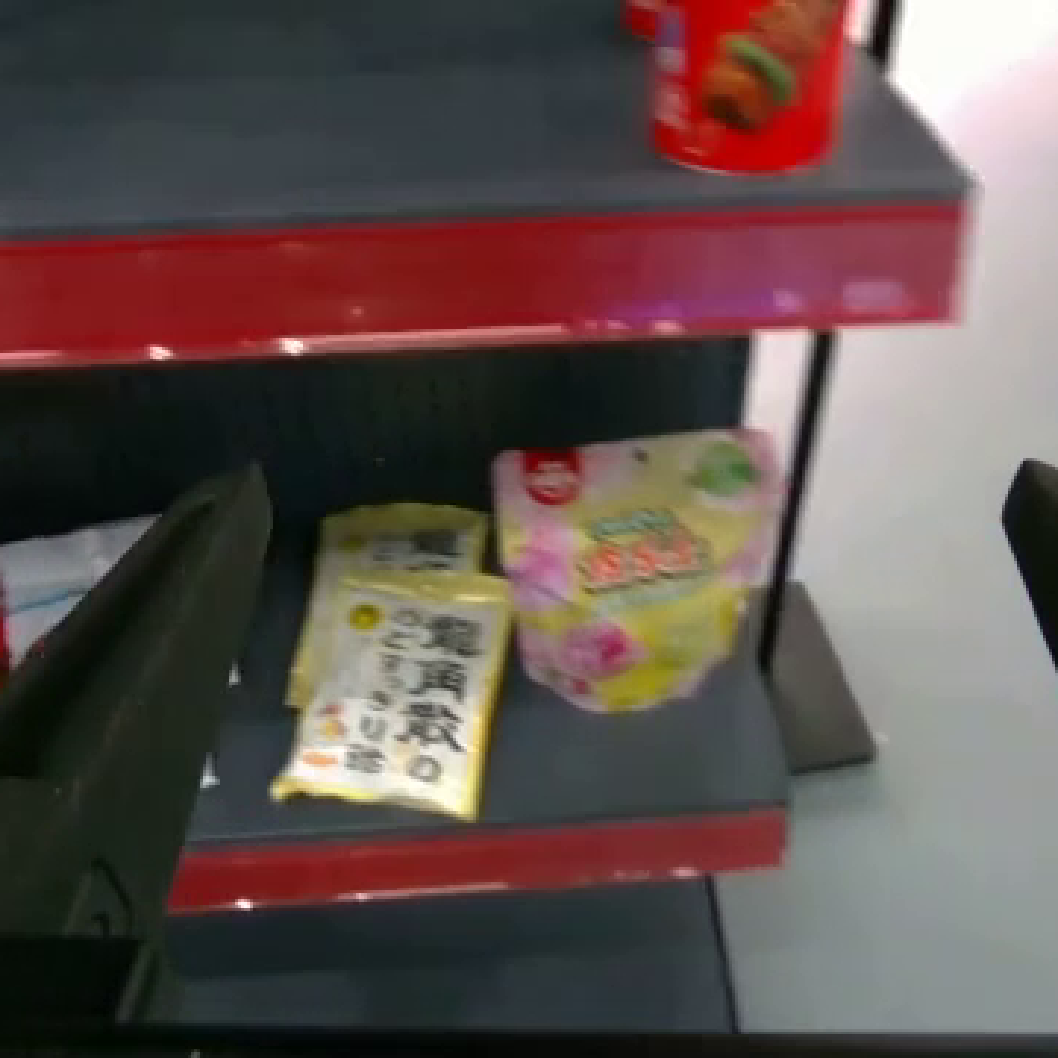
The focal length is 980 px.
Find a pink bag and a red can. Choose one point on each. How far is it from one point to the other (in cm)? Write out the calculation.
Pink bag: at (636, 565), depth ≈ 62.3 cm
Red can: at (745, 80), depth ≈ 31.7 cm
Difference across the image ≈ 16.9 cm
Depth difference = 62.3 - 31.7 = 30.6 cm
Distance = √(difference across the image² + depth difference²) = √(16.9² + 30.6²) = 35.0 cm
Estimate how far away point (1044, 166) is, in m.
2.38
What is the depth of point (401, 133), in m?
0.37
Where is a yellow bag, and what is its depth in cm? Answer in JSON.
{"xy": [398, 692], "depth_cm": 68.2}
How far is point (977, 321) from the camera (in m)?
1.95
